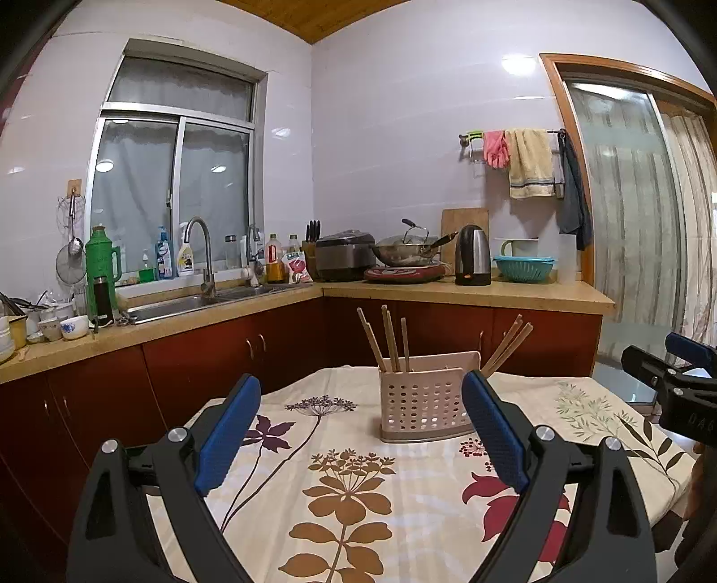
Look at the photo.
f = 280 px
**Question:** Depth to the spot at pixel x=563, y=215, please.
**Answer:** 97.0 centimeters

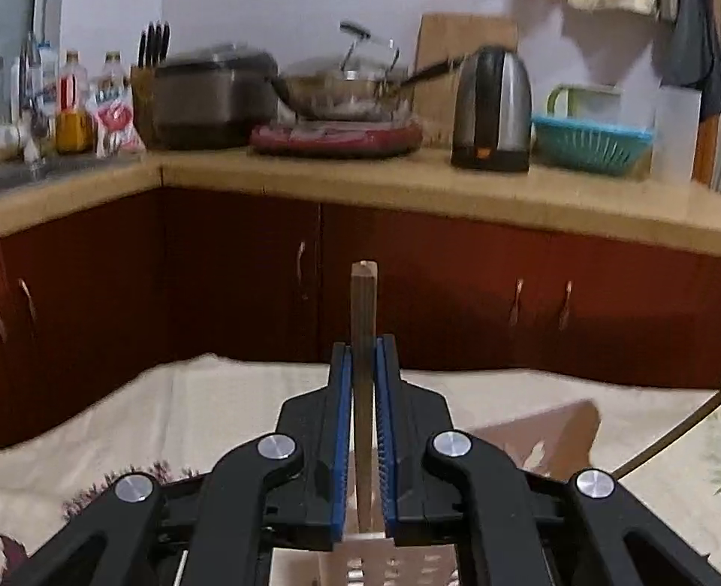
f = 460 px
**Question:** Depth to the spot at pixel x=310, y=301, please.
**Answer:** 81.6 centimeters

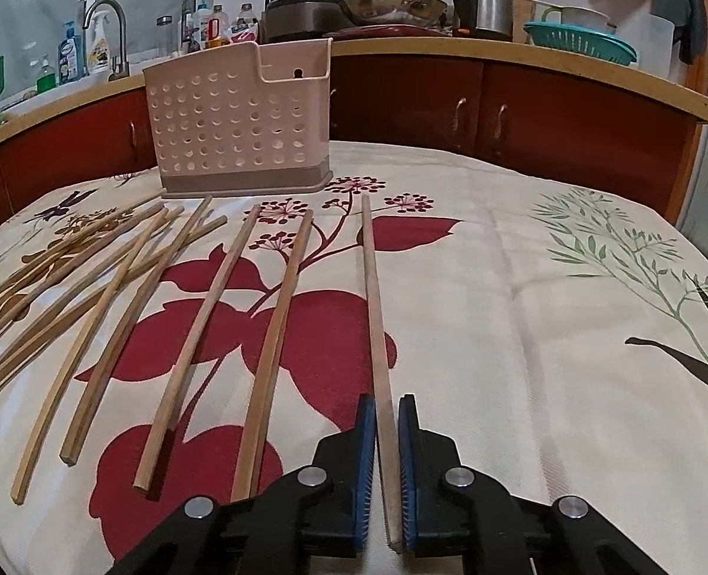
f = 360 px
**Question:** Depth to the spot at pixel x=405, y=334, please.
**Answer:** 16.6 centimeters

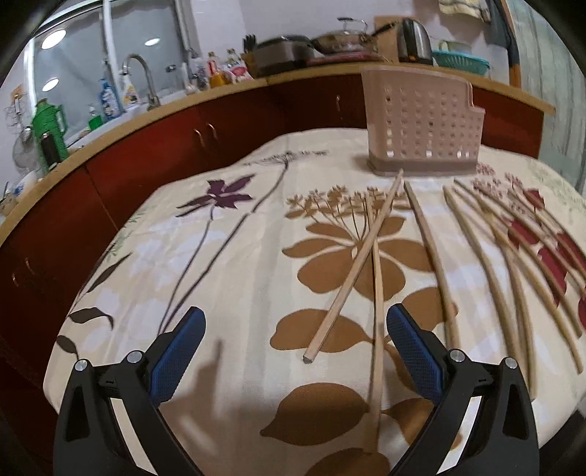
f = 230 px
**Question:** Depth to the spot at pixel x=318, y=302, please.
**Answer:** 15.4 centimeters

